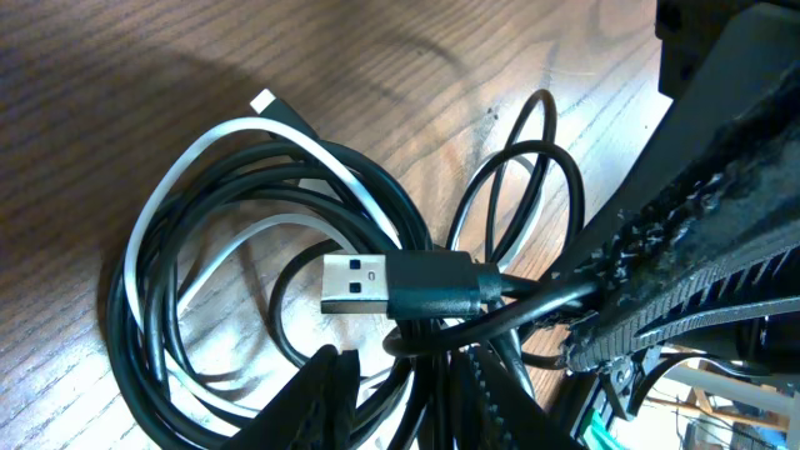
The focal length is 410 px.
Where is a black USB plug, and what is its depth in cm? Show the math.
Position in the image: (409, 285)
Opposite edges: (323, 285), (500, 285)
Size in the image = 500 - 323 = 177 px
Physical size: about 3.9 cm
Depth = focal length * physical size / size in the image = 410 * 3.9 / 177 = 9.0 cm
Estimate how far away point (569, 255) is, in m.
0.089
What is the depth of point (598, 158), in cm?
32.7
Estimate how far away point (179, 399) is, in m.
0.138
